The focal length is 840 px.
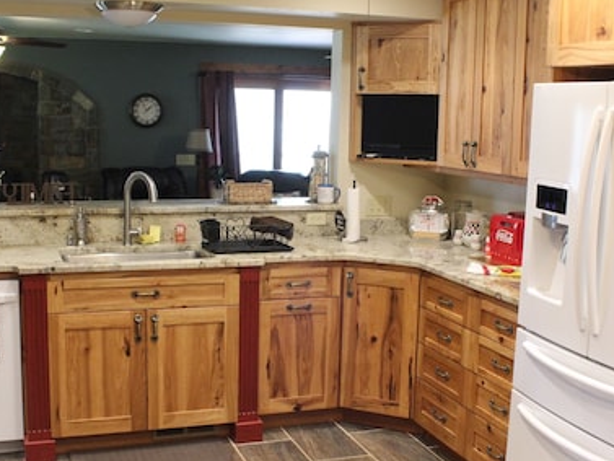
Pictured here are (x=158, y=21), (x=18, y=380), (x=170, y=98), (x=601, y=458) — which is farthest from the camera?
(x=170, y=98)

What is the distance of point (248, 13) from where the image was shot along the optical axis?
4.41 m

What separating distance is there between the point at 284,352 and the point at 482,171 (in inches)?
50.3

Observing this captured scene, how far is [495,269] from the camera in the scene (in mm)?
3661

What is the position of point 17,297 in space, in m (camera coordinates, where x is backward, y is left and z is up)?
(-3.65, 1.26, -0.29)

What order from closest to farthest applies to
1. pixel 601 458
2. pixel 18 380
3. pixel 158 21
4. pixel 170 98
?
pixel 601 458 < pixel 18 380 < pixel 158 21 < pixel 170 98

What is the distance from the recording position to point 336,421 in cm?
426

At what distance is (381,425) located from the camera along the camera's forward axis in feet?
13.7

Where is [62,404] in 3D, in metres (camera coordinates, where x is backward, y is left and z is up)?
(-3.72, 1.08, -0.77)

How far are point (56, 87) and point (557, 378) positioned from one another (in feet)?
24.1

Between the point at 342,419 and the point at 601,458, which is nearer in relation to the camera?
the point at 601,458

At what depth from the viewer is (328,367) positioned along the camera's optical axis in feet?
13.5

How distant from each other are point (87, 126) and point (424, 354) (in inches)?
241

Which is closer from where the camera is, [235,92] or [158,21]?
[158,21]

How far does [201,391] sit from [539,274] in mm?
1739

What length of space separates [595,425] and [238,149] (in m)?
7.48

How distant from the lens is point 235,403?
156 inches

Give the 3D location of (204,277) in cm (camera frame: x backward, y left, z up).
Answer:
(-383, 47, -21)

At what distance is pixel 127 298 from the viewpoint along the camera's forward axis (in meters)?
3.73

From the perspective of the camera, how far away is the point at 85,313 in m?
3.69

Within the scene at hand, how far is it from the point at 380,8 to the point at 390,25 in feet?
0.81

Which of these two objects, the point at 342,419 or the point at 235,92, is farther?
the point at 235,92

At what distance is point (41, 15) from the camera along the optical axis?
13.6ft
